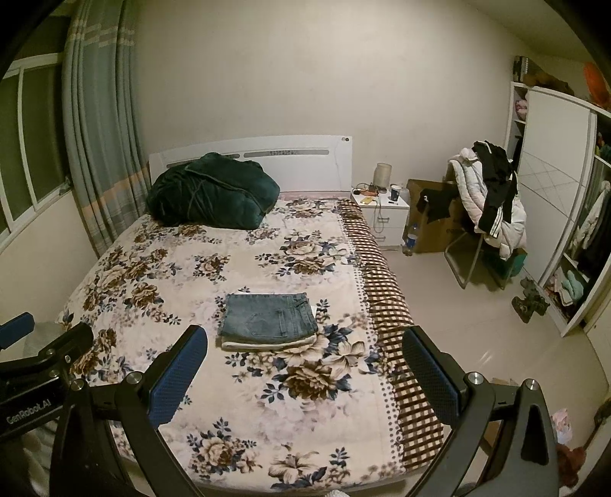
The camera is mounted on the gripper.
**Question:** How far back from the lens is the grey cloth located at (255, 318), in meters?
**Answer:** The depth is 0.851 m.

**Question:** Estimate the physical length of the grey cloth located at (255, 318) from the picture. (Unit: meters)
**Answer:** Roughly 0.333 m.

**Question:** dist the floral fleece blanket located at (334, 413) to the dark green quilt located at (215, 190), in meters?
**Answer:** It's about 1.499 m.

